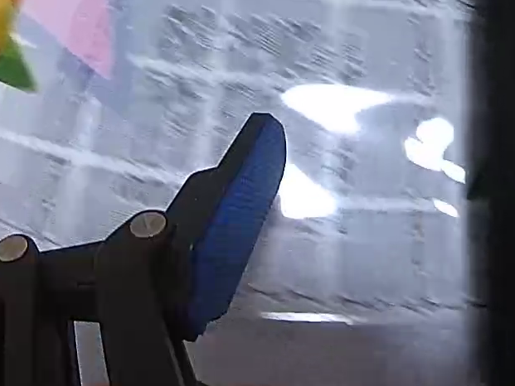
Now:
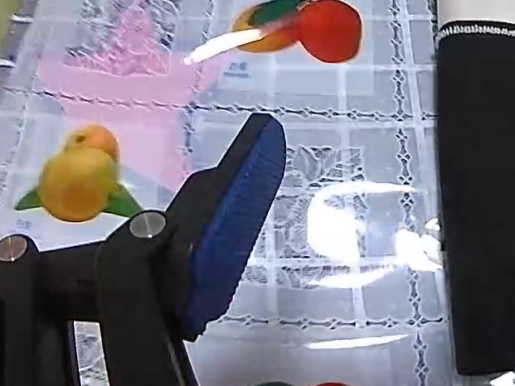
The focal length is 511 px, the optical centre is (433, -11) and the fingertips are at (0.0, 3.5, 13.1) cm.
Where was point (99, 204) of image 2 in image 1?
out of view
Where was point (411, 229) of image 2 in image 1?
[422, 159]
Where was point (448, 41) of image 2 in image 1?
out of view
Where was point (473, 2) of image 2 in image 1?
out of view
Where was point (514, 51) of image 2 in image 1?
out of view
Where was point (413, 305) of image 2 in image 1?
[416, 278]
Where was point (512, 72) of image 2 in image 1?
out of view
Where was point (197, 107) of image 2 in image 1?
out of view
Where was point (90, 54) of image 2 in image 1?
out of view
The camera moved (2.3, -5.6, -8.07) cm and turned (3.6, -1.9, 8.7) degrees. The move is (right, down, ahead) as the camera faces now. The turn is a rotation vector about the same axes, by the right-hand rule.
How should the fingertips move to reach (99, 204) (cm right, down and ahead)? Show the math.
Match in image 1: out of view, so can't triangulate
Estimated depth ≈ 21.8 cm
Right of the camera ≈ -18.3 cm
Down from the camera ≈ 11.8 cm
From the fingertips = (right, down, depth) - fingertips = (-18.3, 11.8, 21.8) - (0.0, 3.5, 13.1) = (-18.3, 8.3, 8.7) cm
Is that point where the fingertips would close? no
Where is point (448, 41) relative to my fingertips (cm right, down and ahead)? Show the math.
Match in image 1: out of view, so can't triangulate
Estimated depth ≈ 28.1 cm
Right of the camera = (x - centre x) · depth / focal length = (448 - 433) · 28.1 / 511 = 0.8 cm
Down from the camera = (y - centre y) · depth / focal length = (41 - (-11)) · 28.1 / 511 = 2.9 cm
From the fingertips = (right, down, depth) - fingertips = (0.8, 2.9, 28.1) - (0.0, 3.5, 13.1) = (0.8, -0.6, 15.0) cm
Is that point where the fingertips would close? no
